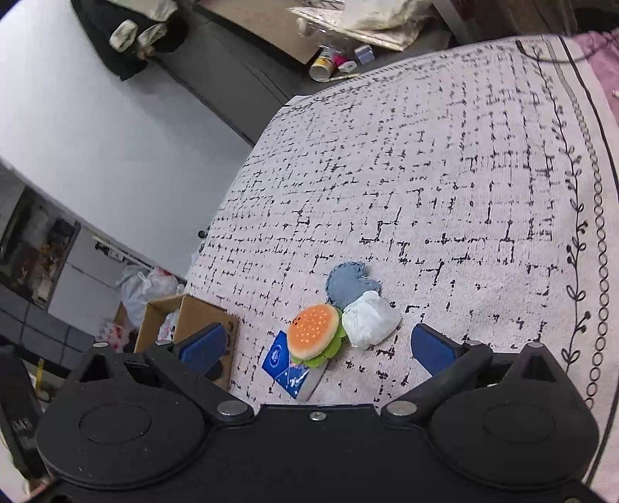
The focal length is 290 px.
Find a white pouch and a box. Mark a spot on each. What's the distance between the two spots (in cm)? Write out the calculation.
White pouch: at (368, 320), depth ~ 22.3 cm
Box: at (300, 379), depth ~ 25.1 cm
Difference across the image ~ 8.5 cm
Depth difference = 25.1 - 22.3 = 2.8 cm
Total distance = sqrt(difference across the image**2 + depth difference**2) = sqrt(8.5**2 + 2.8**2) = 8.9 cm
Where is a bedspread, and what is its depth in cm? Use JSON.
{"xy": [460, 171], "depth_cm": 26.1}
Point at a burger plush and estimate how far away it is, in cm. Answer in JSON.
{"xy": [314, 337], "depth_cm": 23.8}
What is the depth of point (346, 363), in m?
0.25
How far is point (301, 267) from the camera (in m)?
0.35
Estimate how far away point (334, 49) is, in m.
0.67
